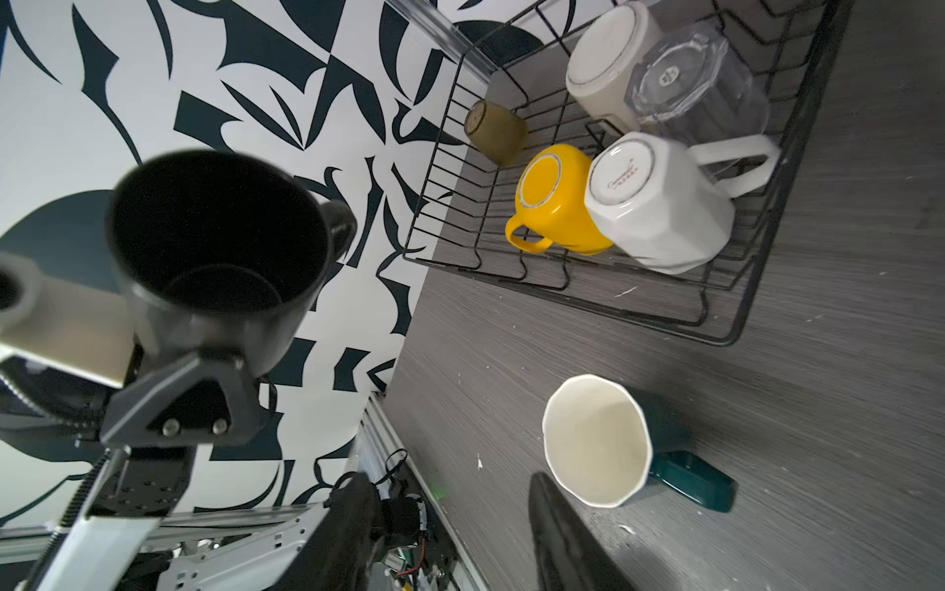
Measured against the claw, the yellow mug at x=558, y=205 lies right.
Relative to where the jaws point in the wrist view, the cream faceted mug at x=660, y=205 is 1.6 inches up.
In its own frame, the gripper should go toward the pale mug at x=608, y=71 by 5.3 inches right and 4.9 inches up.
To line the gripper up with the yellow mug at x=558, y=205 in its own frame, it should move 3.5 inches right and 1.0 inches up.
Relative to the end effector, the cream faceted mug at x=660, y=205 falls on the right.
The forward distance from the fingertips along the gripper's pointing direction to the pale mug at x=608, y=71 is 11.3 inches.
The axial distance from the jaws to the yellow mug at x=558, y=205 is 9.2 inches.
